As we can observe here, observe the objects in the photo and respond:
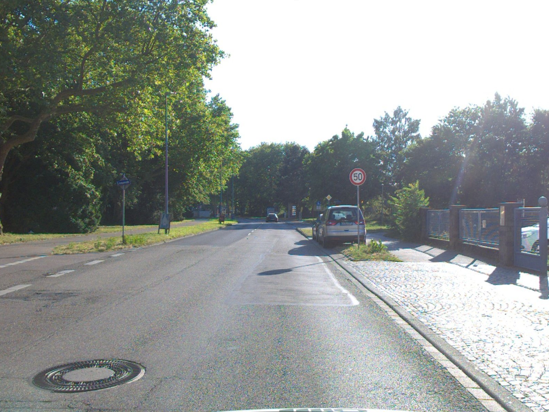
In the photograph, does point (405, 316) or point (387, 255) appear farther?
point (387, 255)

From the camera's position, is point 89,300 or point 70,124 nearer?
point 89,300

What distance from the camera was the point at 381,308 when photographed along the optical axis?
847 cm

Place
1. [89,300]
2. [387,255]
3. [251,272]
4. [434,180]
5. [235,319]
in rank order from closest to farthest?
[235,319], [89,300], [251,272], [387,255], [434,180]

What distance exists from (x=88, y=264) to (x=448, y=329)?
11314 mm

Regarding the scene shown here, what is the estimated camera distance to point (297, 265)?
15.2 meters

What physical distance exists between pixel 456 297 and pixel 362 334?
10.6 feet

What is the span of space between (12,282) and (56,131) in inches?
1131

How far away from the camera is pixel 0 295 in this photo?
9710 mm

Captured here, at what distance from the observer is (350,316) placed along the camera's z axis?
25.9 ft

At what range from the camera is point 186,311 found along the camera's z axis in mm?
8190

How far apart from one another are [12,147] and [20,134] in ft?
3.24

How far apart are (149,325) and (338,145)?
71.5m

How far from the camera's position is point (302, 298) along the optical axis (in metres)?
9.36

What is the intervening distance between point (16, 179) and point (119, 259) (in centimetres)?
2195

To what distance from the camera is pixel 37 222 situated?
34.0 m

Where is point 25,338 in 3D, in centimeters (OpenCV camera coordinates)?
(-290, 146, 656)

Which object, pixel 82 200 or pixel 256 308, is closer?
pixel 256 308

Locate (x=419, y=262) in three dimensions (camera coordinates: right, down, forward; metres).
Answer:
(4.06, 1.49, 15.33)

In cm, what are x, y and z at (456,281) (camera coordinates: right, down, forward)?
(374, 148, 1130)

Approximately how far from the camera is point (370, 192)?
7743 cm

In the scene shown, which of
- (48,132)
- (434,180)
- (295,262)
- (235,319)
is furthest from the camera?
(434,180)

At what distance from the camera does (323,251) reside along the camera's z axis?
68.4ft
